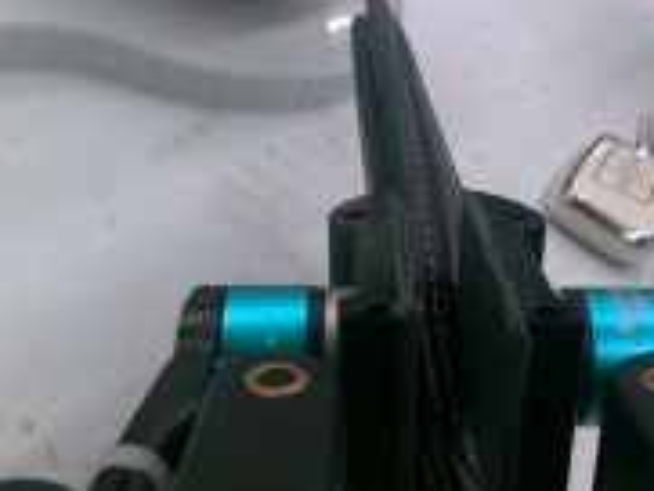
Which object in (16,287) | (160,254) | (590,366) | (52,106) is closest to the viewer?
(590,366)

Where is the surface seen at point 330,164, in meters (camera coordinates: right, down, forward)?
(0.002, -0.027, 0.261)

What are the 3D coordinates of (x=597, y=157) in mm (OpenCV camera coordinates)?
(104, -34, 296)

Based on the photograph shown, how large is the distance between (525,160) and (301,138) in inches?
3.74

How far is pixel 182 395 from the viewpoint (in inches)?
3.28

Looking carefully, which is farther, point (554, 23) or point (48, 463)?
point (554, 23)

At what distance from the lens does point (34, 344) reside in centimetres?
18.2

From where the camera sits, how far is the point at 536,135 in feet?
1.05

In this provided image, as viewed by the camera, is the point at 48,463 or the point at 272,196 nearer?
the point at 48,463

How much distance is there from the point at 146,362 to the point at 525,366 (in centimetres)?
12.5

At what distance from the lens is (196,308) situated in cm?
9.4

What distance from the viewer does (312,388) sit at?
75mm

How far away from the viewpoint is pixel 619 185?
0.941 feet

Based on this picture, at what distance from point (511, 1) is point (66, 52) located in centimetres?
24.0

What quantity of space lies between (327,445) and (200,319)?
0.03 meters

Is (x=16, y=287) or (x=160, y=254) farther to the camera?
(x=160, y=254)

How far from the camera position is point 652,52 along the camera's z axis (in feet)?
1.38

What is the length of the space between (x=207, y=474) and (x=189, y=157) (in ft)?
0.61

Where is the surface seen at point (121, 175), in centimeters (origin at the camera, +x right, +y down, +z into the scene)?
(-5.8, -2.0, 22.6)

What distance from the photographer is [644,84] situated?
15.38 inches

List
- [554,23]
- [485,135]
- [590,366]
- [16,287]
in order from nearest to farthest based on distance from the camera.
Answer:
[590,366], [16,287], [485,135], [554,23]

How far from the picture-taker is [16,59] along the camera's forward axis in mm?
236

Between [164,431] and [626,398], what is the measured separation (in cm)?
4.5
